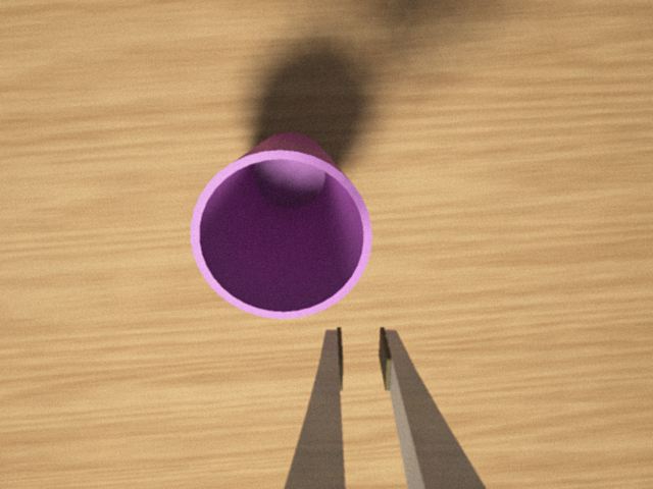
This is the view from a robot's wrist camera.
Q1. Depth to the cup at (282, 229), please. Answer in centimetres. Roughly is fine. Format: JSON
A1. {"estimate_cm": 25}

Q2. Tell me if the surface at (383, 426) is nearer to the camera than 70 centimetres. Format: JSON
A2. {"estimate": true}

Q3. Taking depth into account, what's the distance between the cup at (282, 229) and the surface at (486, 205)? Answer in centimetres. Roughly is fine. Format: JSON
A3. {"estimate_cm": 13}

